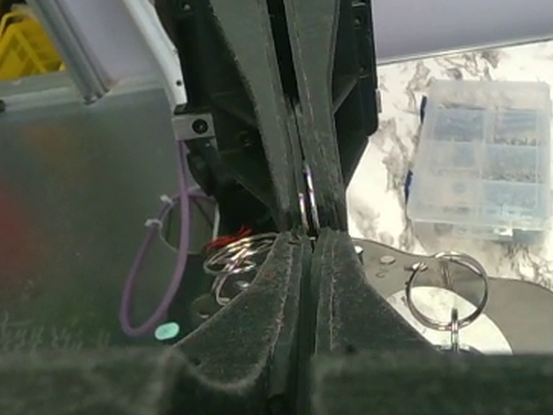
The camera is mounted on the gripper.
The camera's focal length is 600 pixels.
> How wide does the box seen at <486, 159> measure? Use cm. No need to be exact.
About 14 cm, judging by the image.
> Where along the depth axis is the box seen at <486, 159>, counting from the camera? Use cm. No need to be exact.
About 62 cm from the camera.
